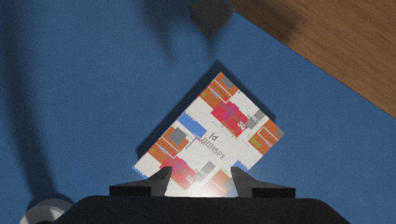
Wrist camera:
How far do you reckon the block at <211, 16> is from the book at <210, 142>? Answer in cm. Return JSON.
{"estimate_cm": 17.0}
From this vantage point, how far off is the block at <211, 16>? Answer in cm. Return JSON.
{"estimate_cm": 21.5}
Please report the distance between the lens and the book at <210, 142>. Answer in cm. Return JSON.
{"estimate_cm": 25.0}
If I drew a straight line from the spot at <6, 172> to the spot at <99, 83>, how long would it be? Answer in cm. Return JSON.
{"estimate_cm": 21.5}
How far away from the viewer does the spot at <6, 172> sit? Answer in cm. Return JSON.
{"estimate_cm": 27.6}
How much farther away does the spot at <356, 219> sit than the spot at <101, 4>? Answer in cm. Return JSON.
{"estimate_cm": 5.2}
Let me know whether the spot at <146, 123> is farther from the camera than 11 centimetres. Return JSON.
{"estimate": true}
